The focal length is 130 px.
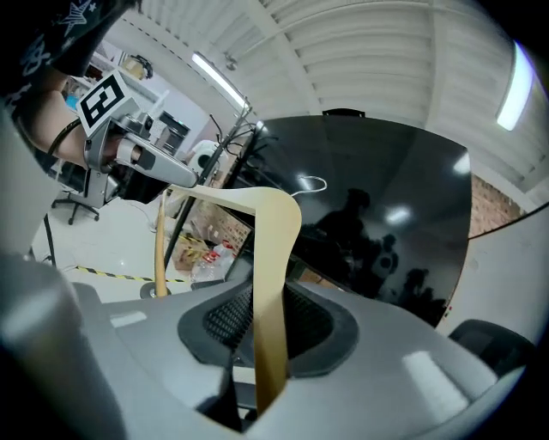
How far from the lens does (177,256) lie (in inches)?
47.74

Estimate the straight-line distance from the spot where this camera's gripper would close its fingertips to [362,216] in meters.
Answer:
0.369

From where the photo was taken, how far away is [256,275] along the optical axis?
0.332 feet

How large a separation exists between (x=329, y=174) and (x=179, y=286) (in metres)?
1.528

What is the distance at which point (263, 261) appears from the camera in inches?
4.17

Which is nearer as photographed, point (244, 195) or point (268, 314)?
point (268, 314)

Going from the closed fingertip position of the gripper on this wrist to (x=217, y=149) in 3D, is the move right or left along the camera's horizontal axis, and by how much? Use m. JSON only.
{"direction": "left", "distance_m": 0.358}

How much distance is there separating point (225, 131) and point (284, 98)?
2.148m

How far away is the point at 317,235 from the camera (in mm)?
403

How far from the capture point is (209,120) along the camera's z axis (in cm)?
382.4

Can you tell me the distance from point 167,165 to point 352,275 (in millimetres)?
453

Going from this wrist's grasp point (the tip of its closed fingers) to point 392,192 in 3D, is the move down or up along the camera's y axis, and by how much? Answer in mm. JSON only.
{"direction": "up", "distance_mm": 128}

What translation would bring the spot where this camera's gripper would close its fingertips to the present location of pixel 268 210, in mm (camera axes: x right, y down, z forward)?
(3, -59, 19)

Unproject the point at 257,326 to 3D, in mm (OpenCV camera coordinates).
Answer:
(-12, 91, 89)

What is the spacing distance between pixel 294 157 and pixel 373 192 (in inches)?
14.06

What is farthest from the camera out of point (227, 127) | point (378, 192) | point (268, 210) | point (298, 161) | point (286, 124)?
point (227, 127)

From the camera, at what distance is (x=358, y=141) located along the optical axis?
0.407 metres

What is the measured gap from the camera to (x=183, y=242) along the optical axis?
4.253ft

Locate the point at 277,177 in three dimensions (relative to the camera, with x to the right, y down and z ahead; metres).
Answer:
(0.022, -0.182, 0.574)

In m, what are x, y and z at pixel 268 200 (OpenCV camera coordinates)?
(-0.004, -0.017, 0.131)

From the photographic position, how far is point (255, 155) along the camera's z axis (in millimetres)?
719

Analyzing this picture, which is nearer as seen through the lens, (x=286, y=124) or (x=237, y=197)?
(x=237, y=197)

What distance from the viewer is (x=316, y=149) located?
0.502 meters

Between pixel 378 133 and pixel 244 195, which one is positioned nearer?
pixel 244 195

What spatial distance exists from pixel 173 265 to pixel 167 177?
5.315 ft

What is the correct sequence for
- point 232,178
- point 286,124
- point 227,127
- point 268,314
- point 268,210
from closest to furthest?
point 268,314 < point 268,210 < point 286,124 < point 232,178 < point 227,127

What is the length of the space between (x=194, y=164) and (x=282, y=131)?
50.75 inches
